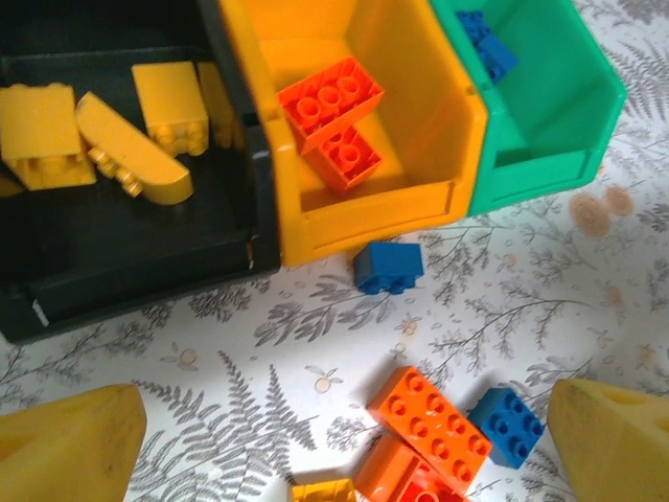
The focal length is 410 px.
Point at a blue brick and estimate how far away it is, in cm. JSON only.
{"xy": [387, 267], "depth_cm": 22.5}
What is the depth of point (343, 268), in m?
0.252
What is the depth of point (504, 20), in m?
0.319
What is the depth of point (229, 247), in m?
0.191
